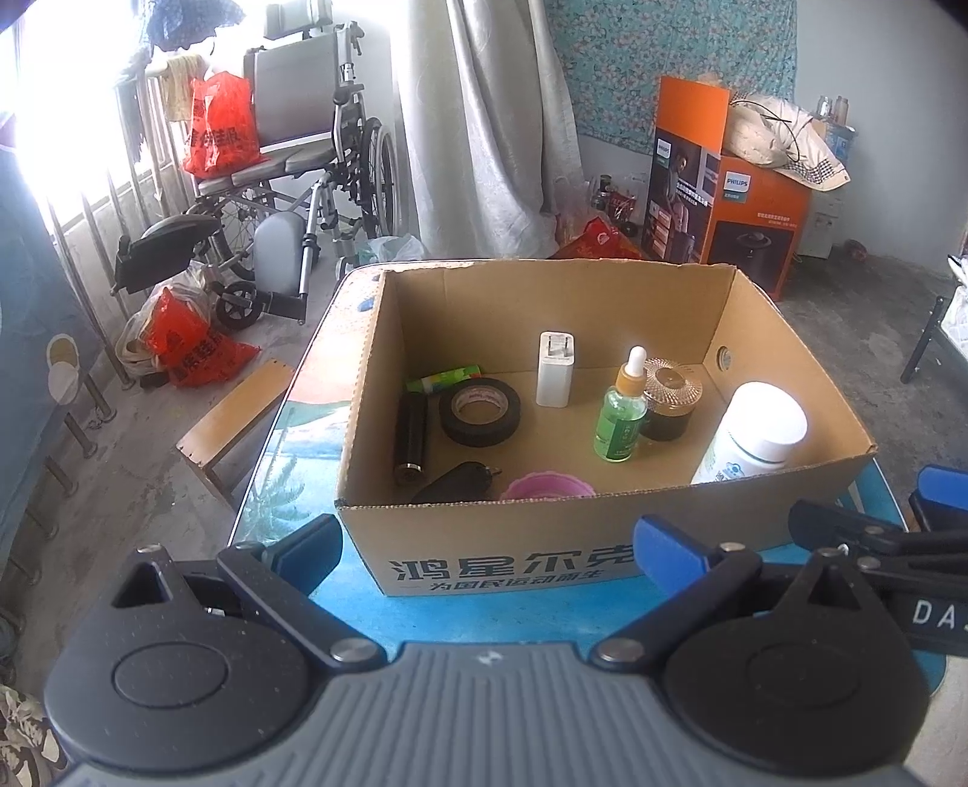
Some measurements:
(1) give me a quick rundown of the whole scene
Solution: An open cardboard box of small items, including a roll of black tape, a green dropper bottle and a white plug adapter, sits on a colourful table in front of a gripper. Behind it is a room with a concrete-looking floor, a wheelchair, a pale curtain and a big orange Philips carton.
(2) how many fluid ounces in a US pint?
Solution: There are 16 US fluid ounces in a US pint.
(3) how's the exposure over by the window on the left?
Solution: Blown out, very bright.
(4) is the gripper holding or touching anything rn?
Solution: No, the jaws are open and empty.
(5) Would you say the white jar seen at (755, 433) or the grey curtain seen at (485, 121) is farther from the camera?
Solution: grey curtain
